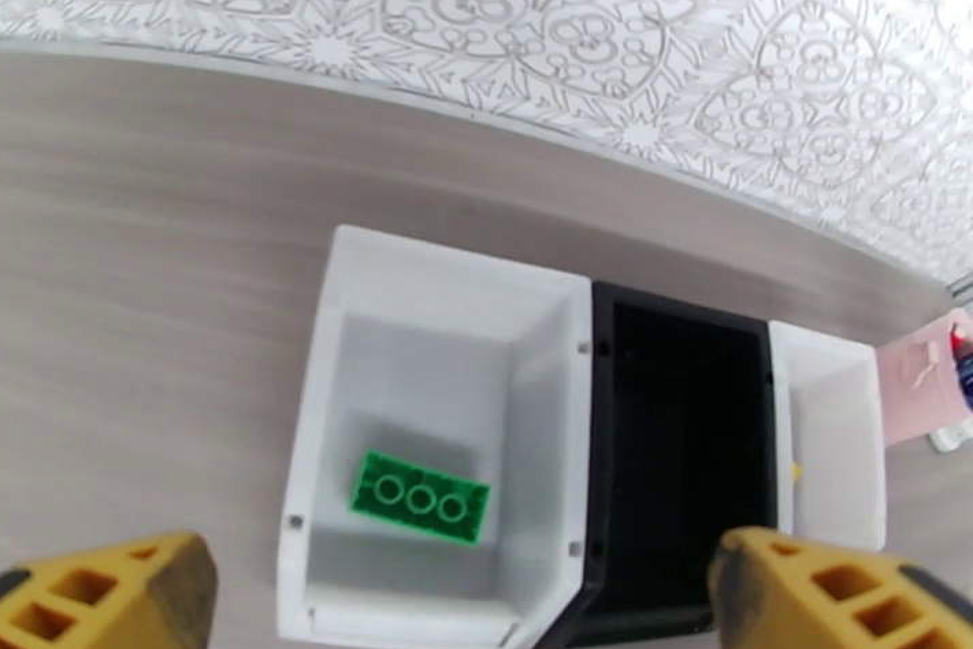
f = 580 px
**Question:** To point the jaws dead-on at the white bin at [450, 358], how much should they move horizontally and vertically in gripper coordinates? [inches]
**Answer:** To center the white bin at [450, 358] on the tool axis, the gripper moves 0.1 in to the left and 3.5 in down.

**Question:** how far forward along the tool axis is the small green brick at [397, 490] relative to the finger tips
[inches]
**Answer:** Close to 5.2 in.

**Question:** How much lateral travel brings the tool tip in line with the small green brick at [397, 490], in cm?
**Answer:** 2.8 cm to the left to line up with the small green brick at [397, 490].

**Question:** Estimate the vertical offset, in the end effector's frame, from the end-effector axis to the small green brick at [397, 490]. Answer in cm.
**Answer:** The gripper's vertical error to the small green brick at [397, 490], expressed in its own frame, is 11.8 cm down.

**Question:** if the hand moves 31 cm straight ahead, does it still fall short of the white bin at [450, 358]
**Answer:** Nope.

